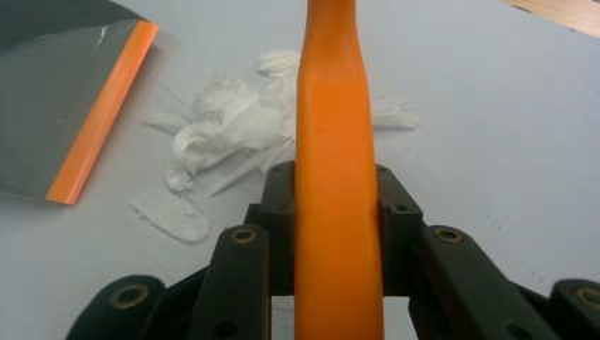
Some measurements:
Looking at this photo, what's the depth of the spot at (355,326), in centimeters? 7.2 centimeters
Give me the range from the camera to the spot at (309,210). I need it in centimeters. 8.3 centimeters
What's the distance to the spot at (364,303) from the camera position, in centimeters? 7.4 centimeters
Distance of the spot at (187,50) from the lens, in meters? 0.292 meters
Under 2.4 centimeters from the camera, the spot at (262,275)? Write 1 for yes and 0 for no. 0
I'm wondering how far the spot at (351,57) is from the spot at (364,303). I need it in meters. 0.075 meters
